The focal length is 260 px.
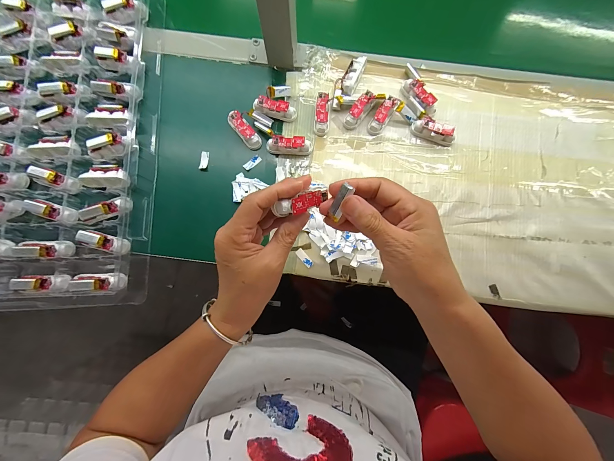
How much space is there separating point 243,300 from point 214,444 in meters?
0.133

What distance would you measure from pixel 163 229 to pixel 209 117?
17.3cm

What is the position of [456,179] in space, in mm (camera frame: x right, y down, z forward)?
(209, -71, 363)

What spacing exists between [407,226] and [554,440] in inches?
8.33

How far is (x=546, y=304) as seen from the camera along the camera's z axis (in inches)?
13.24

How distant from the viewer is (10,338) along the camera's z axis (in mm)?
1087

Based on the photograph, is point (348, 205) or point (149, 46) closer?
point (348, 205)

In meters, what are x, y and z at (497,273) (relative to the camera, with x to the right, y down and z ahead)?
(0.252, 0.057, 0.342)

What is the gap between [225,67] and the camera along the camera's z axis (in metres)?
0.390

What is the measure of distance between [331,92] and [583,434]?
1.490 feet

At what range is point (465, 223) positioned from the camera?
0.354m

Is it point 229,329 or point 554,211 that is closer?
point 229,329

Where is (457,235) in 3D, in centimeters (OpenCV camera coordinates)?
(20.3, 0.6, 35.0)

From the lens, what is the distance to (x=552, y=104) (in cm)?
37.9

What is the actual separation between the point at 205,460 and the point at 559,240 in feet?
1.575

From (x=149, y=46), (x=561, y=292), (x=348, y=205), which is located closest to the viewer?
(x=348, y=205)

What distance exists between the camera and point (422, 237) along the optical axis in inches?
8.09

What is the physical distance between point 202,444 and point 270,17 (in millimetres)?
461

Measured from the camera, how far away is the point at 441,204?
0.356m

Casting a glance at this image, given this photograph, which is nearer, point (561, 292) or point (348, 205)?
point (348, 205)

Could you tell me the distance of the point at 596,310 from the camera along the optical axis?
0.338 m

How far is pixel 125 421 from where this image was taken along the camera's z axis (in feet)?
0.841

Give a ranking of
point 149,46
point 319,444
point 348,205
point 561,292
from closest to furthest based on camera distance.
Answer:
point 348,205 < point 319,444 < point 561,292 < point 149,46
